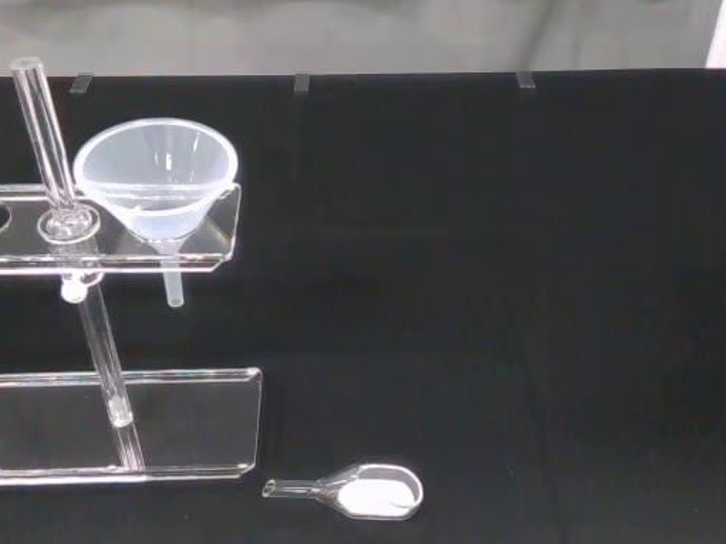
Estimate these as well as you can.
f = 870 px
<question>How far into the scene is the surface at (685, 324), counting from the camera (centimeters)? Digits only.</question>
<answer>72.0</answer>
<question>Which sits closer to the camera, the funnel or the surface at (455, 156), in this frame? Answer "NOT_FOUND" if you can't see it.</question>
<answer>funnel</answer>
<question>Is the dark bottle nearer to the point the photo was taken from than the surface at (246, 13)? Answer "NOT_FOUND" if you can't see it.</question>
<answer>NOT_FOUND</answer>
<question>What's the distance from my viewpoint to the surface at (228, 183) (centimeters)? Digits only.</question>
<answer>50.0</answer>
